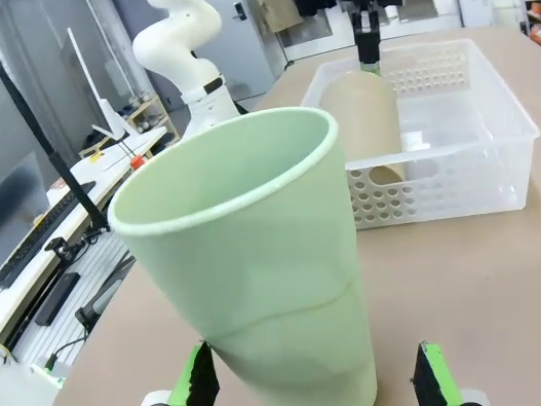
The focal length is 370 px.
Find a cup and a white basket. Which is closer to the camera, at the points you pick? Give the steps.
Cup: at (235, 219), depth: about 8.2 cm
White basket: at (468, 158), depth: about 24.7 cm
Comparison: 8.2 < 24.7
Closer to the camera: cup
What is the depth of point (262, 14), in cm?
338.8
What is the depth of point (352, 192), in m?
0.292
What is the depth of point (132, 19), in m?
3.658
